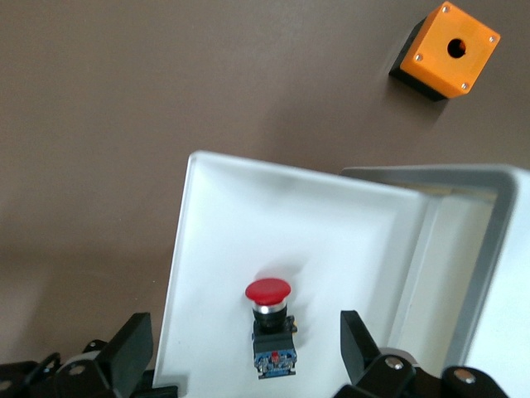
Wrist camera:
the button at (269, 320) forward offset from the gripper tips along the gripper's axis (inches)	3.5
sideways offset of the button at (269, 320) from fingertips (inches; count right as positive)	0.5
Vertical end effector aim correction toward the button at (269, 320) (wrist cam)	down
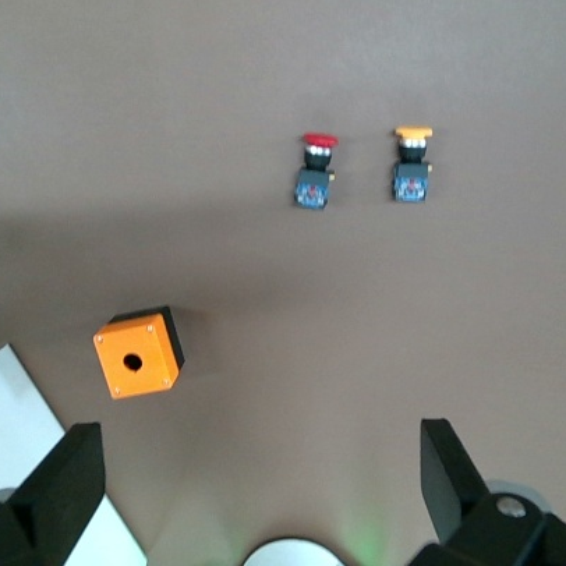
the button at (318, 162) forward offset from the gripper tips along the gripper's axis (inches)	16.8
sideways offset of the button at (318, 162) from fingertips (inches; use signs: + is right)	1.5
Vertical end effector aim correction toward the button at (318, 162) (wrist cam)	up
